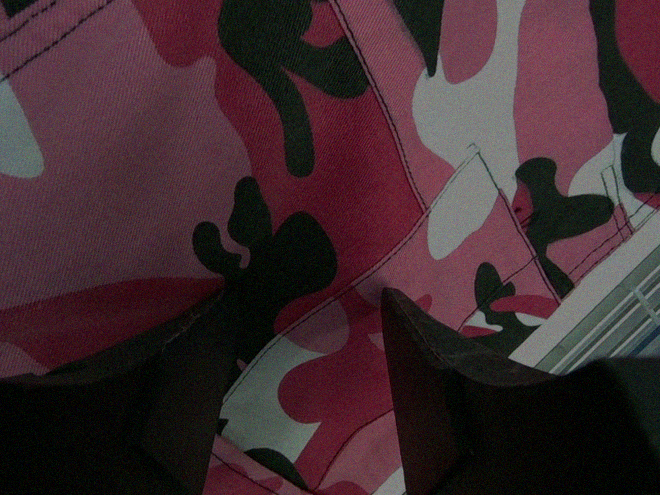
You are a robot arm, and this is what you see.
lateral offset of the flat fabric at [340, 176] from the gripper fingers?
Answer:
right 1.1 cm
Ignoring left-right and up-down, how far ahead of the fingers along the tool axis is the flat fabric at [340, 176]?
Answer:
2.1 cm
